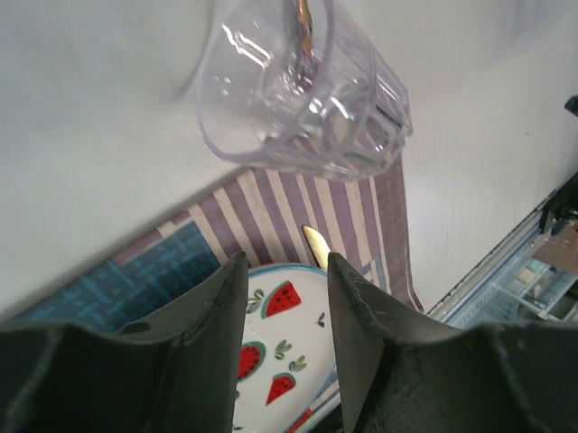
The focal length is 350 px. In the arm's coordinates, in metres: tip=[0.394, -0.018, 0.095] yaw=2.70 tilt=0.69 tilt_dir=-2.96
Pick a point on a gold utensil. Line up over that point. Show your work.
Gold utensil: pixel (318, 244)
Spot straight below the gripper: (213, 197)
Error right in the image ≈ 0.083 m
Error up in the image ≈ -0.064 m
Image right, in the arm's axes = (cos(yaw), sin(yaw)) = (cos(2.70), sin(2.70)) = (-0.904, 0.427)
Image up, in the arm's axes = (-sin(yaw), cos(yaw)) = (-0.427, -0.904)
Move = error right × image right + error up × image up = 0.083 × (-0.904, 0.427) + (-0.064) × (-0.427, -0.904) = (-0.048, 0.093) m
New position = tip + move = (0.394, -0.018) + (-0.048, 0.093) = (0.346, 0.075) m
Distance to move = √((-0.048)² + 0.093²) = 0.105 m
Lined up before moving (within 0.02 m)? 0.105 ≥ 0.02, so no
